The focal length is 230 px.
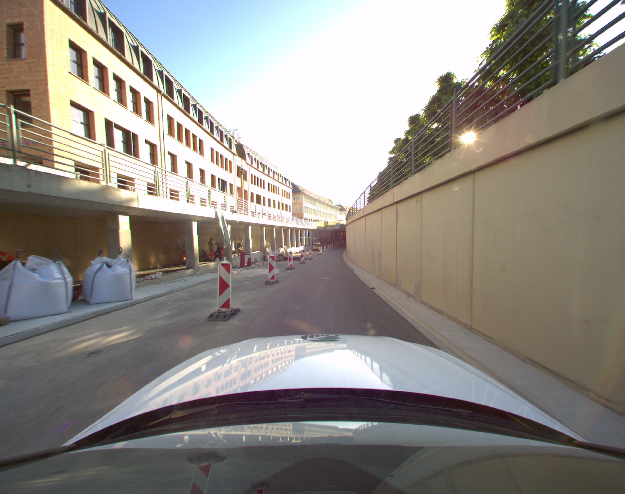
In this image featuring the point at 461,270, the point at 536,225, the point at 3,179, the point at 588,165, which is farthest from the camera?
the point at 3,179

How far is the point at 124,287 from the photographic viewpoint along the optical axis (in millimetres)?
6365

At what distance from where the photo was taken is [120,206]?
7.18m

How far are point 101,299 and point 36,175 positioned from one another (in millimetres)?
3081

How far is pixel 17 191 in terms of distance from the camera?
15.2 ft

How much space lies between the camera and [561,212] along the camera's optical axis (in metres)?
2.41

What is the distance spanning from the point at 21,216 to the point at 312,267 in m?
13.5

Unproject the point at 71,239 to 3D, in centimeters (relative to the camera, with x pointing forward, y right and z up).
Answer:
(980, -1026, 25)

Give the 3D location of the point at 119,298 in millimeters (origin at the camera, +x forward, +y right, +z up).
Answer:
(6349, -5363, -1403)

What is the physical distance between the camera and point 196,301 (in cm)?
657

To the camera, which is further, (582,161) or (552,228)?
(552,228)

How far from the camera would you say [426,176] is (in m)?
5.29

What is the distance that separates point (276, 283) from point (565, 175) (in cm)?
875

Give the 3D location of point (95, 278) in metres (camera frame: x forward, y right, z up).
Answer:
(6.01, -5.68, -0.82)

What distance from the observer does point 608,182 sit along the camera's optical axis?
2012 mm

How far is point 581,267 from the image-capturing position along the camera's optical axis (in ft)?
7.30

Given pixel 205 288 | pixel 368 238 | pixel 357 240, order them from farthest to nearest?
pixel 357 240 → pixel 368 238 → pixel 205 288

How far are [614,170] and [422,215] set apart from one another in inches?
148

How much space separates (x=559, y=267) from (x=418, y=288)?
3711 mm

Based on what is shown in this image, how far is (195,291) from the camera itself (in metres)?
7.88

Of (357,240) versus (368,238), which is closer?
(368,238)

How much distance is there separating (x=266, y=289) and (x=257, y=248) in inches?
1118

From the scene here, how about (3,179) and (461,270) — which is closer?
(461,270)
